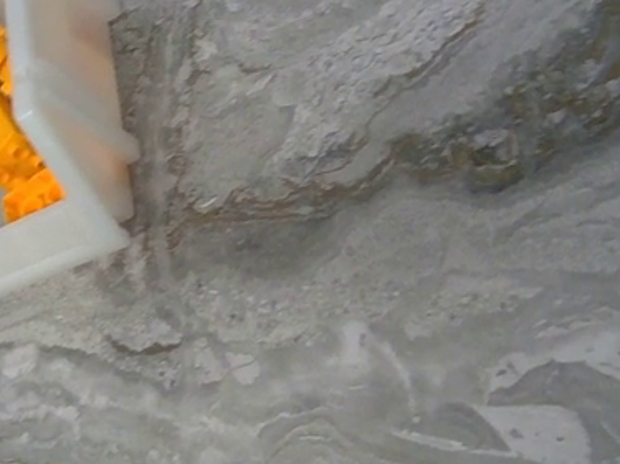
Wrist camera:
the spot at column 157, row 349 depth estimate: 0.275 m.
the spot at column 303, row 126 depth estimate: 0.280 m.
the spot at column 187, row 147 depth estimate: 0.300 m.
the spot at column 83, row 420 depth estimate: 0.278 m.
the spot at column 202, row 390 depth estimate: 0.261 m.
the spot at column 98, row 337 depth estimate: 0.289 m.
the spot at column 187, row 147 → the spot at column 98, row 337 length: 0.098 m.
